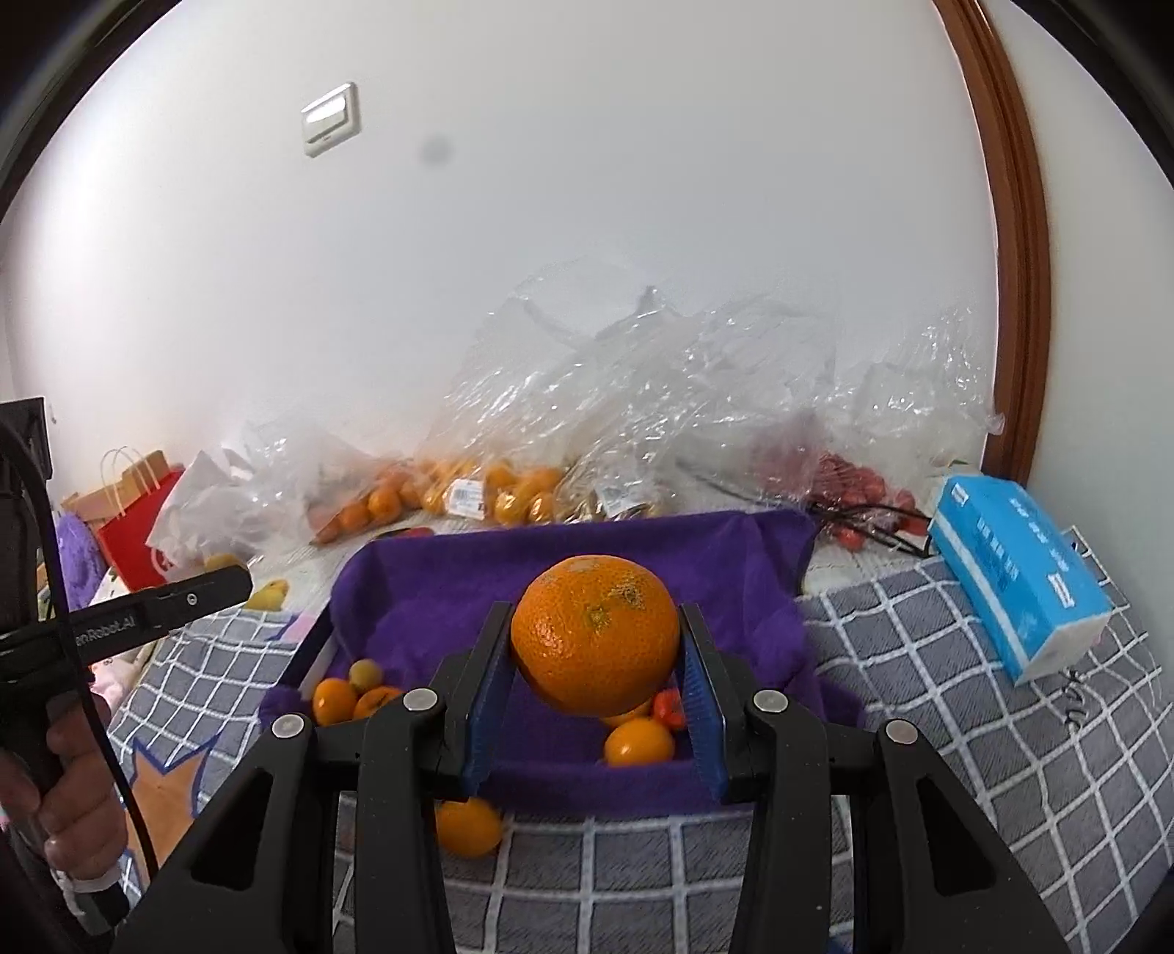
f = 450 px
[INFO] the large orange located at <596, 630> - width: 3.9 cm
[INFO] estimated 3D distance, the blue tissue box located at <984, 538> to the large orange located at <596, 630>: 28.6 cm
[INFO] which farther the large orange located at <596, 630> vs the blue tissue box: The blue tissue box
